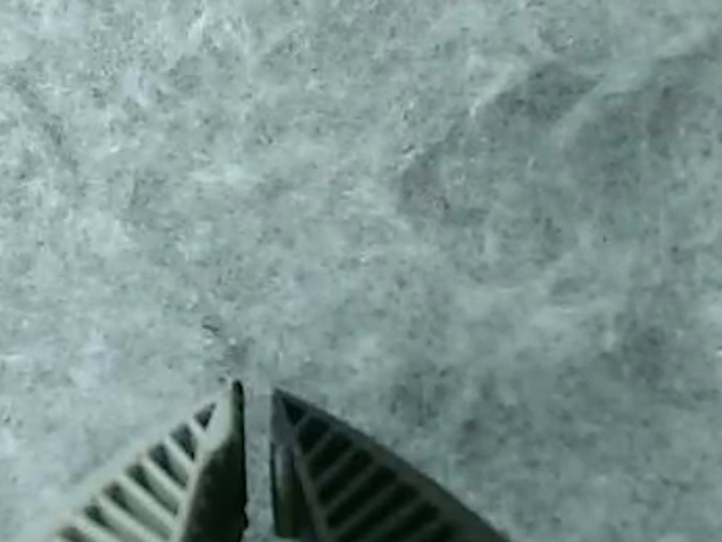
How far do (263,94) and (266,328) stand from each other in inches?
1.57

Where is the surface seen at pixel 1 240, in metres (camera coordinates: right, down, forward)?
(-0.059, -0.005, 0.155)

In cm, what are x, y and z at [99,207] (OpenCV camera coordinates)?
(-4.3, -1.0, 15.6)

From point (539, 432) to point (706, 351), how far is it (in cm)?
2.9

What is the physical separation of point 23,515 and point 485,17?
0.110 metres

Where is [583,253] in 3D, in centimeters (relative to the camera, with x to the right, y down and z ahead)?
(3.6, -0.3, 15.2)

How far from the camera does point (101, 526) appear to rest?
102 millimetres

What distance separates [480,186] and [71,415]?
75mm

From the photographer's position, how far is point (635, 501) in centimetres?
14.2

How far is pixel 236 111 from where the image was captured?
159mm

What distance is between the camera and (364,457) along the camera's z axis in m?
0.115

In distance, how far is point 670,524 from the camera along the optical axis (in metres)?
0.142

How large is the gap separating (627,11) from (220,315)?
0.085 m

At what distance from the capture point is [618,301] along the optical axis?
0.491 feet

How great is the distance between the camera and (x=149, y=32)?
163mm

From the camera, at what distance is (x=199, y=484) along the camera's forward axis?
0.109 meters

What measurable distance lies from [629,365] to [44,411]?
0.303 feet

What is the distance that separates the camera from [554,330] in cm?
14.9
